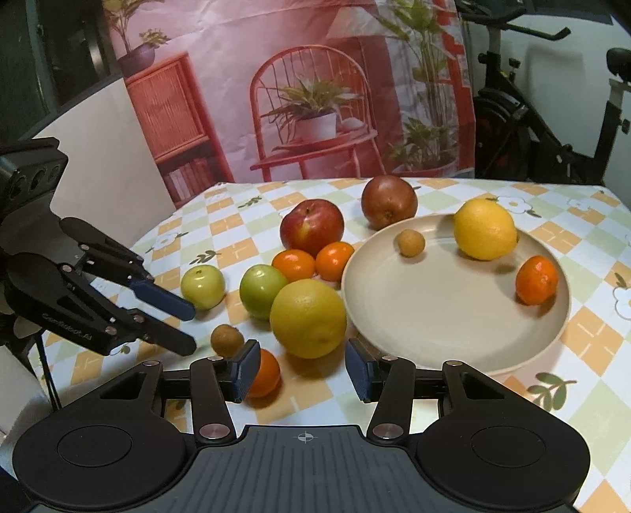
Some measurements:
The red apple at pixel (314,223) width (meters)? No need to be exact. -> 0.07 m
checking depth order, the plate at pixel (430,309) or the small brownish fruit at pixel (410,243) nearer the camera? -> the plate
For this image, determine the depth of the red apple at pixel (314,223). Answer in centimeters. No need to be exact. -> 28 cm
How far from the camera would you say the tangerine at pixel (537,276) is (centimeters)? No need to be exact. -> 17 cm
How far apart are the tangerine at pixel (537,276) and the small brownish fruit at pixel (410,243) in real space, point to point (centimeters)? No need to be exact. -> 12 cm
